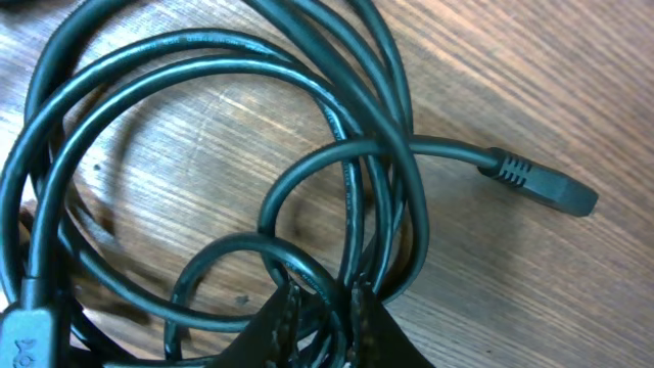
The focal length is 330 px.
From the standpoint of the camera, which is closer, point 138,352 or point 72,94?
point 72,94

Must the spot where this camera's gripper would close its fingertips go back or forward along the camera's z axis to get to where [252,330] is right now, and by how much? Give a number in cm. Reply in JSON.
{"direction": "back", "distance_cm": 2.9}

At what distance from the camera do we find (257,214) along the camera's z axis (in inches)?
4.58

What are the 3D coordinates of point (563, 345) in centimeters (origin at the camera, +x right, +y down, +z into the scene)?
(10.6, 7.2, 14.7)

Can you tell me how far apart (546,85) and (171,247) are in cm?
14.6

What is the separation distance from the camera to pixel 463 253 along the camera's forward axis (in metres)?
0.130

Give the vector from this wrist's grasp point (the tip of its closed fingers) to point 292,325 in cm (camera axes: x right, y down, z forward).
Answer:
(-0.8, 0.1, -1.4)

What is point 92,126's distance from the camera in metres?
0.095

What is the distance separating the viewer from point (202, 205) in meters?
0.113

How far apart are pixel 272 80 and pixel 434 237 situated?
0.082 meters

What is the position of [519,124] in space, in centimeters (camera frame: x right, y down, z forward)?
(7.0, -2.2, 12.1)

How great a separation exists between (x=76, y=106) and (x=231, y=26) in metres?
0.054

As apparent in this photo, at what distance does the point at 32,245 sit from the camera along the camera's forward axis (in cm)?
9.5

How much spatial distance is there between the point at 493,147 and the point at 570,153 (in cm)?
3.8

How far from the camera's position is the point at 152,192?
0.362 feet

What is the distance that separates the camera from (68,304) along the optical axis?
0.333 ft

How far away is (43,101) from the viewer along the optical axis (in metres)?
0.097

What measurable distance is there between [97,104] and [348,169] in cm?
7.7

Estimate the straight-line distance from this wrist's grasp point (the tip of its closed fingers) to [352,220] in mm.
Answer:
29

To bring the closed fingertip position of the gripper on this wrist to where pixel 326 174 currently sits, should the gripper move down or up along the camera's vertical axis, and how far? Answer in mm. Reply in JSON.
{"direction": "up", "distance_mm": 37}

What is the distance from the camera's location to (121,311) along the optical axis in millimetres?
119

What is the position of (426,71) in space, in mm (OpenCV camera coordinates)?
(34, -39, 112)

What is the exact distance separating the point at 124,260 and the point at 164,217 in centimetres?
2.2

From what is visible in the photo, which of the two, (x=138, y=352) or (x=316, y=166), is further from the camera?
(x=138, y=352)
